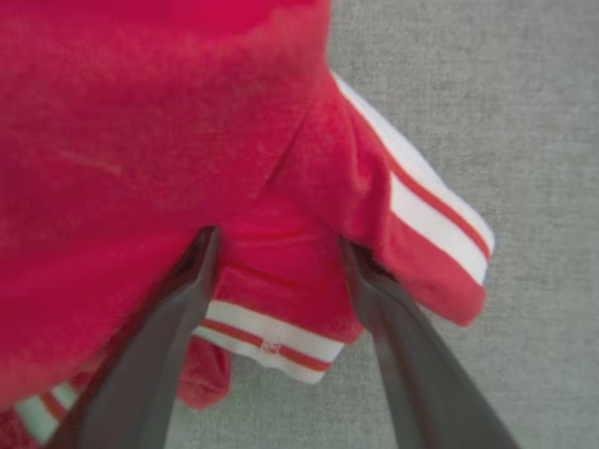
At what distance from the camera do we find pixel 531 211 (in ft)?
0.287

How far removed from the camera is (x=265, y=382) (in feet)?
0.302

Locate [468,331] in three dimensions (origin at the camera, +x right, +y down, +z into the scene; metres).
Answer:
(0.049, 0.031, 0.094)

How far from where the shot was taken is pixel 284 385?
9.2 centimetres

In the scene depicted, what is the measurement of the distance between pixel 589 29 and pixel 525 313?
79 mm

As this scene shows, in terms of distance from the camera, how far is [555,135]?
8.5cm

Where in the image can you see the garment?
[57, 156]

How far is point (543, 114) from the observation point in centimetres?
8.4

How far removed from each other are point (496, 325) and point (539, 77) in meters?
0.069

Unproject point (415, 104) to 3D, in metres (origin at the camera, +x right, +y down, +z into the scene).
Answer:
(0.031, -0.032, 0.082)

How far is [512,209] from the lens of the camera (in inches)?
3.44

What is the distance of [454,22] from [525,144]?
0.037 m

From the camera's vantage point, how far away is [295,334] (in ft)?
0.295

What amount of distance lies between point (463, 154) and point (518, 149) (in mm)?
15

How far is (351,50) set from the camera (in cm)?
8.0
